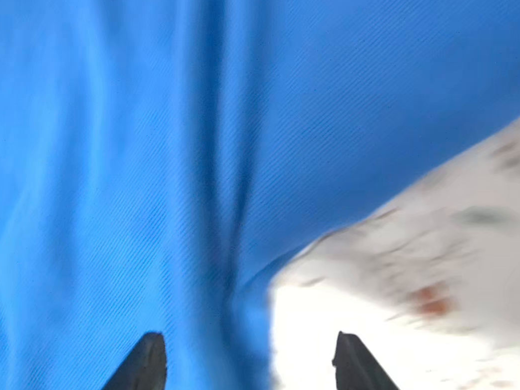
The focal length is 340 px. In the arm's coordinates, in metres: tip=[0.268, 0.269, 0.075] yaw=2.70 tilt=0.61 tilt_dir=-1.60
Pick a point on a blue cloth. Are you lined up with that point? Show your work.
Blue cloth: at (179, 62)
Where the gripper would land if it went straight down: (282, 291)
Error right in the image ≈ -0.043 m
Error up in the image ≈ 0.098 m
Image right, in the arm's axes = (cos(yaw), sin(yaw)) = (cos(2.70), sin(2.70)) = (-0.904, 0.427)
Image up, in the arm's axes = (-sin(yaw), cos(yaw)) = (-0.427, -0.904)
Move = error right × image right + error up × image up = -0.043 × (-0.904, 0.427) + 0.098 × (-0.427, -0.904) = (-0.003, -0.107) m
Goal = tip + move = (0.268, 0.269) + (-0.003, -0.107) = (0.265, 0.162) m
Distance to move = √((-0.003)² + (-0.107)²) = 0.107 m
Lined up (within 0.02 m)? 0.107 ≥ 0.02, so no
